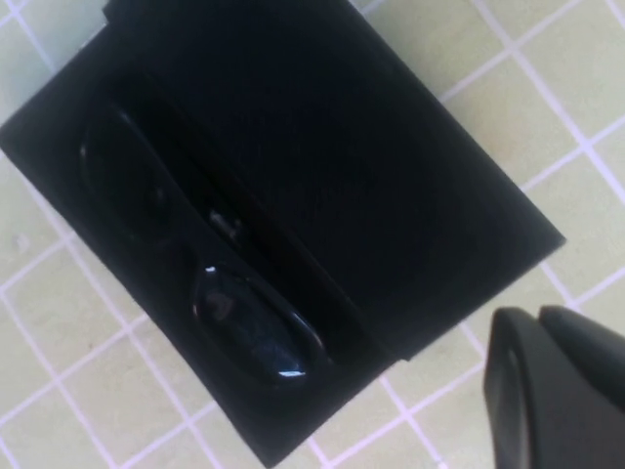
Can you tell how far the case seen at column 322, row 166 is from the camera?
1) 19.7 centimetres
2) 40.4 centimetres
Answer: 1
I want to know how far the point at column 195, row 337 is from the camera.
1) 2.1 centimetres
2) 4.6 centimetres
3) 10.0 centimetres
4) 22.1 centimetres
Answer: 4
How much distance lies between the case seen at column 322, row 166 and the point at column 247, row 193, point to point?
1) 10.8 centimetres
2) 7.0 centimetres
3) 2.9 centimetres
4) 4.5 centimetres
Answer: 3
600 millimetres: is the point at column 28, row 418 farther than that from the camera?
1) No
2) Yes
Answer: 1
